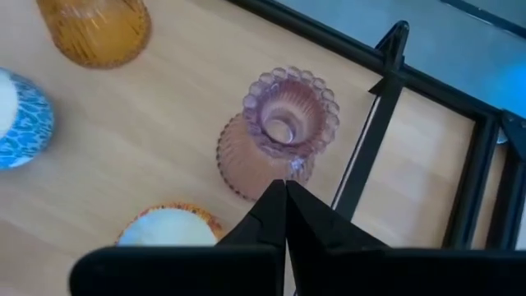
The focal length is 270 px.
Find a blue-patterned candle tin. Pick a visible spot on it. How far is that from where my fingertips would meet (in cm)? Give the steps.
Where the fingertips would meet: pixel (288, 193), depth ~ 10.9 cm
Blue-patterned candle tin: pixel (20, 107), depth ~ 14.9 cm
Ahead = object depth - fingertip depth = 14.9 - 10.9 = 4.0 cm
Right of the fingertips ~ -14.6 cm
Down from the fingertips ~ -4.1 cm
Straight-line distance = sqrt(ahead**2 + right**2 + down**2) = sqrt(4.0**2 + (-14.6)**2 + (-4.1)**2) = 15.7 cm
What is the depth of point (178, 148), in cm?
19.0
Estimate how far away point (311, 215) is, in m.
0.076
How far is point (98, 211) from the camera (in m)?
0.172
